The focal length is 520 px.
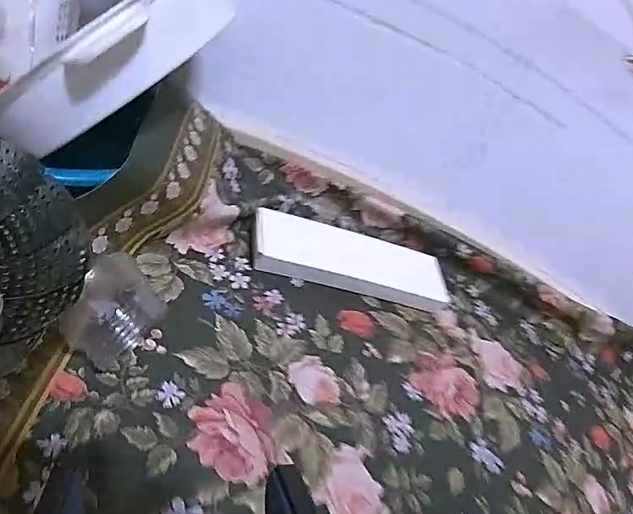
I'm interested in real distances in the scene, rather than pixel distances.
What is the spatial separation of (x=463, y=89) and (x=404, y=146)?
0.08m

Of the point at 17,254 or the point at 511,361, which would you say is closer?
the point at 17,254

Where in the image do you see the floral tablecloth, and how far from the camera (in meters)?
[471, 462], 0.332 meters

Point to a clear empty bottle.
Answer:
[114,311]

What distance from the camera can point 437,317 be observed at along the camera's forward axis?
442mm

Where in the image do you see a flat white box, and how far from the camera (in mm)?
(350, 262), 411 mm

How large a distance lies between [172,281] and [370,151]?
0.23 metres

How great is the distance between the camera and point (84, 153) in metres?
0.30

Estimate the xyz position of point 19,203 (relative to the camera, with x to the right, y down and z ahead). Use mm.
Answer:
(-162, -35, 256)

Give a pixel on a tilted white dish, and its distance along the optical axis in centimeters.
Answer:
(125, 49), 25.0 centimeters

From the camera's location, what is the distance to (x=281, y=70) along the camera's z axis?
440 millimetres

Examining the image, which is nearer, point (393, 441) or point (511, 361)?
point (393, 441)

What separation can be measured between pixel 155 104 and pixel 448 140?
0.26 m

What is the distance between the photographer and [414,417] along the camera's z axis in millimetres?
340

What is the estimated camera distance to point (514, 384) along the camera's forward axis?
1.391 feet

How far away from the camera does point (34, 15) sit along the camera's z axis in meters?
0.24

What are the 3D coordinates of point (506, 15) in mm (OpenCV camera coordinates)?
(172, -206, 389)

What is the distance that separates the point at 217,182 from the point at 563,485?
36.2 centimetres

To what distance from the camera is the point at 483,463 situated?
1.105ft

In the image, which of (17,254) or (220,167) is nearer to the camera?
(17,254)

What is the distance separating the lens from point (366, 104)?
451mm
